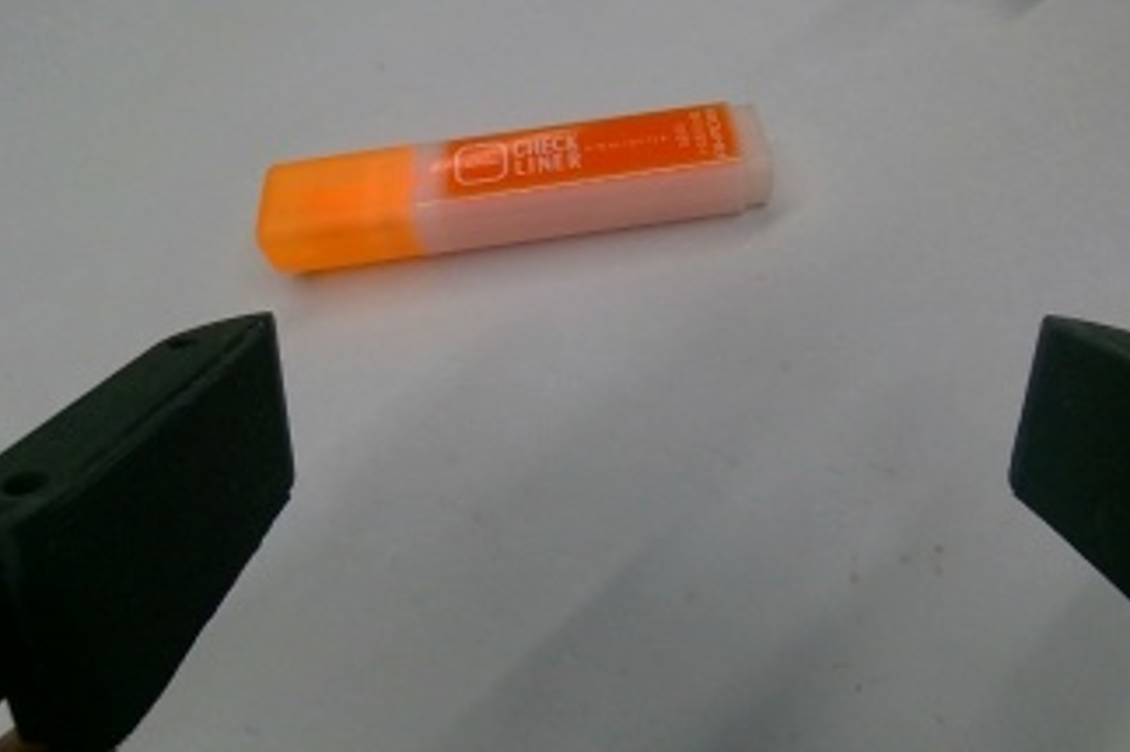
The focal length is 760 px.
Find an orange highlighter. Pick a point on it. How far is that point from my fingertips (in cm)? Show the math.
Where the fingertips would meet: at (659, 382), depth ≈ 11.4 cm
Orange highlighter: at (428, 201), depth ≈ 17.0 cm
Ahead = object depth - fingertip depth = 17.0 - 11.4 = 5.6 cm
Right of the fingertips ≈ -4.7 cm
Down from the fingertips ≈ -3.7 cm
Total distance = sqrt(ahead^2 + right^2 + down^2) = sqrt(5.6^2 + (-4.7)^2 + (-3.7)^2) = 8.2 cm
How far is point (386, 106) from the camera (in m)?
0.215
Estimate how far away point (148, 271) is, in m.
0.195
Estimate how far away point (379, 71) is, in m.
0.224
